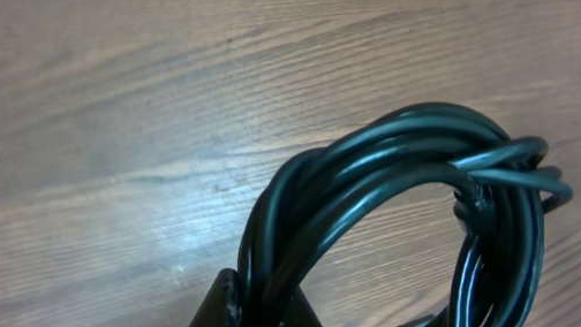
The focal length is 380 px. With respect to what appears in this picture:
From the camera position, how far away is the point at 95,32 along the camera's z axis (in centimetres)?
32.5

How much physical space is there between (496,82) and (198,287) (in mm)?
392

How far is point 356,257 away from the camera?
329mm

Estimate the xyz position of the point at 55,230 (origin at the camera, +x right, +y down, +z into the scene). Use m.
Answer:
(-0.176, 0.051, 0.268)

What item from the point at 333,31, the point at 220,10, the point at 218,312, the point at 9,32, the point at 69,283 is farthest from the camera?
the point at 333,31

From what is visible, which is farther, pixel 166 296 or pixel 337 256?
pixel 337 256

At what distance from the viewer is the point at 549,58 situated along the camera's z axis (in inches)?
18.99

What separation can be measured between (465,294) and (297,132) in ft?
0.781

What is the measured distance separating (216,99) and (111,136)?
9.6 centimetres

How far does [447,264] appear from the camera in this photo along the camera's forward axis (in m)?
0.353

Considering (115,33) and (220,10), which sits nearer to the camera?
(115,33)

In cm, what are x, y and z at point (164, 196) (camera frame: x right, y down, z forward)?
(-10.3, 2.7, 29.8)

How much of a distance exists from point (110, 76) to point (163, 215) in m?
0.133

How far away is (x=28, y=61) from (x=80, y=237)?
0.160 metres

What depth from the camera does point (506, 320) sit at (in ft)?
0.421

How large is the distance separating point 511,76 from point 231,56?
32.9cm

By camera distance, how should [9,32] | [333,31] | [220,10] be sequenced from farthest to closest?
[333,31] → [220,10] → [9,32]

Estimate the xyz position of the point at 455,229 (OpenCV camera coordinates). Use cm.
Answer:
(15.6, 6.3, 36.7)

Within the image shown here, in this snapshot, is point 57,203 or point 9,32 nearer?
point 57,203

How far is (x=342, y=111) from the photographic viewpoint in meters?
0.372

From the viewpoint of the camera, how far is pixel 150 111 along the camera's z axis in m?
0.317

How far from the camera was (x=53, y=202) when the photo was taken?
273 millimetres

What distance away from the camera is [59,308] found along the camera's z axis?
254 millimetres
